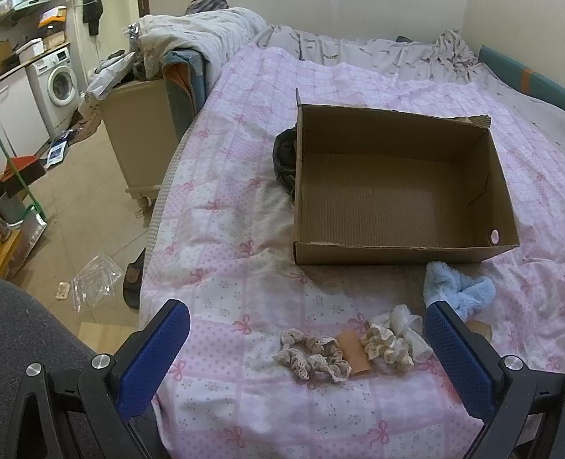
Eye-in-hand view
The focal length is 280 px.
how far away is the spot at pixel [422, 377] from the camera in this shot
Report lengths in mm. It's about 233 millimetres away.
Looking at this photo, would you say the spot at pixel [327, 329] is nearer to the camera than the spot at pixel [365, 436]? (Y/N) N
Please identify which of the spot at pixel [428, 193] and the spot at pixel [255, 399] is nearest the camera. The nearer one is the spot at pixel [255, 399].
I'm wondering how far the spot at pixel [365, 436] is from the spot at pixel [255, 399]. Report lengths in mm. Around 107 millimetres, point to point.
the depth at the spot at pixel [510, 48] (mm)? The camera is 928 millimetres from the spot at pixel [510, 48].
